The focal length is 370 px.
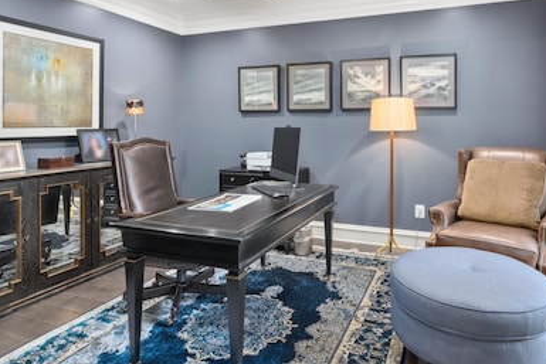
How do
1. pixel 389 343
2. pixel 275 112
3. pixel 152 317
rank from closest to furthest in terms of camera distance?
pixel 389 343, pixel 152 317, pixel 275 112

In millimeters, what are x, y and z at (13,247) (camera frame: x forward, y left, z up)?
(2822, 1733, -410)

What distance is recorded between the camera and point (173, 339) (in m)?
2.37

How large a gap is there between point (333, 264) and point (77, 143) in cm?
256

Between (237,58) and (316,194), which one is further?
(237,58)

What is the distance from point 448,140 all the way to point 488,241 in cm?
135

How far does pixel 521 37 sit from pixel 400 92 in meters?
1.18

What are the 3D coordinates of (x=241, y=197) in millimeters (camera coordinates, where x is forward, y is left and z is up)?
(2500, 187, -85)

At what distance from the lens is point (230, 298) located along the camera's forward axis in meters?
1.75

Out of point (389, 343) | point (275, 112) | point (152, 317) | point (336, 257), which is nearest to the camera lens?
point (389, 343)

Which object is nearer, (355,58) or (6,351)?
(6,351)

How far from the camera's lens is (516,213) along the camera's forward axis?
2574 mm

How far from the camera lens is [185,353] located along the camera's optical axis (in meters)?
2.23

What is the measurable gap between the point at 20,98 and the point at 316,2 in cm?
282

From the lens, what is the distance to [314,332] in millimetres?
2340

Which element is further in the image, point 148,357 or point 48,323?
point 48,323

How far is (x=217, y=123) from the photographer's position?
461cm

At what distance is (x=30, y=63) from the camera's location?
3.16 m

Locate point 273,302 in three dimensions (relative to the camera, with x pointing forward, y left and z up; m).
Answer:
(2.72, -0.02, -0.82)

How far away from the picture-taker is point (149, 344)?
7.66 feet

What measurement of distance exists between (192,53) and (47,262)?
2.81m

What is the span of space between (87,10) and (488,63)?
3.83 meters

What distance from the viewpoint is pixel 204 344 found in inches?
90.4
